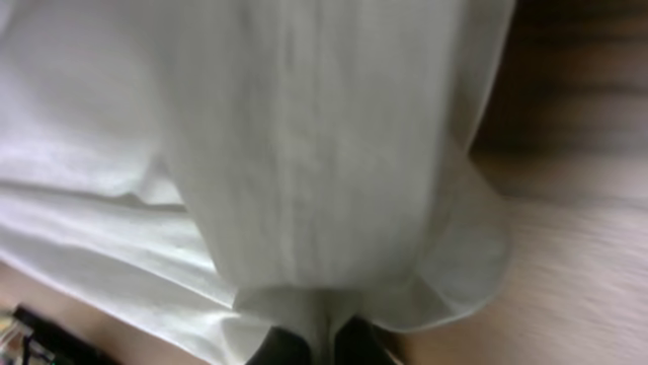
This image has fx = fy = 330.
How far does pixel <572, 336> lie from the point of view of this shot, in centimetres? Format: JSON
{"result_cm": 7.5}

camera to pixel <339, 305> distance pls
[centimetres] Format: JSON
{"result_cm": 7.8}

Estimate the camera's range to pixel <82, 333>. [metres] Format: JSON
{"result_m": 0.425}

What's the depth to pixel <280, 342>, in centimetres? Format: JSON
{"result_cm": 6.1}

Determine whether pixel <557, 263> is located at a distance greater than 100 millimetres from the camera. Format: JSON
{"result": false}

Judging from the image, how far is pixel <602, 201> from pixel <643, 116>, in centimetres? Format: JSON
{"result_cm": 1.6}

